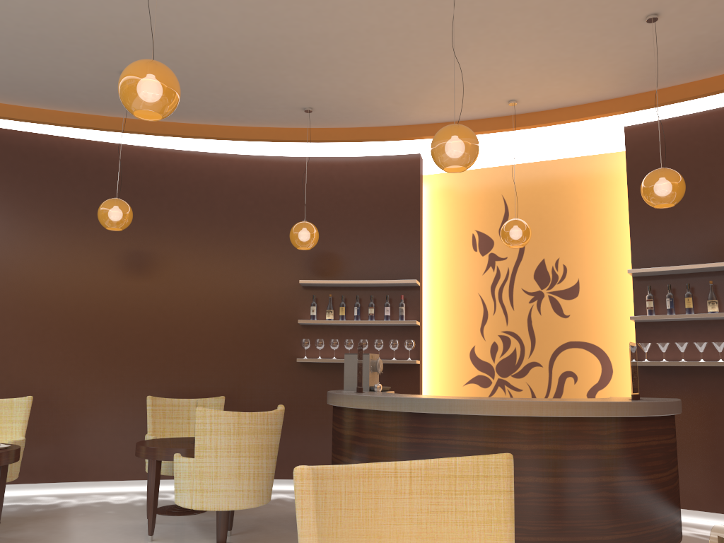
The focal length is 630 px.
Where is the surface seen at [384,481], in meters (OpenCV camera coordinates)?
(0.07, 0.63, 1.88)

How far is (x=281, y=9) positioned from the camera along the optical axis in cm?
481

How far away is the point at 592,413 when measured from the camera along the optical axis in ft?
13.3

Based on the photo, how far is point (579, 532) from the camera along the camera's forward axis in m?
3.98

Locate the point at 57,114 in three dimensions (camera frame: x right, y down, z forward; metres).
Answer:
(-3.28, -1.69, 6.75)

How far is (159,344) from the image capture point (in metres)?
6.92

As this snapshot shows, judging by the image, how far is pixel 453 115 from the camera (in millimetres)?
6711

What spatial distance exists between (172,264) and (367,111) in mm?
2762

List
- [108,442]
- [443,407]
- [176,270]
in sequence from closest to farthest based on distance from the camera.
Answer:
[443,407], [108,442], [176,270]

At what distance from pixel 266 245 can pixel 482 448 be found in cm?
399

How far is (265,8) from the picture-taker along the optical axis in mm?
4796

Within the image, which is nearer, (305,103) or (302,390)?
(305,103)

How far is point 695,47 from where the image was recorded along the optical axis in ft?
17.3

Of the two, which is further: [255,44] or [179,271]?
[179,271]

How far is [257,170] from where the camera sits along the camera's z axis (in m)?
7.42

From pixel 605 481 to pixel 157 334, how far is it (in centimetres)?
484

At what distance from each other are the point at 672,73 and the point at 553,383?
3.40 metres

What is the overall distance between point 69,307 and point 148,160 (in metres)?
1.87

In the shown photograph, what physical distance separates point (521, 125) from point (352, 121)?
1815mm

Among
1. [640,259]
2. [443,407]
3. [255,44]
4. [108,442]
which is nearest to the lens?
[443,407]

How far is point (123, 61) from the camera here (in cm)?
565

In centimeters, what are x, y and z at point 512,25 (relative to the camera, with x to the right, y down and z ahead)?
(119, -195, 498)
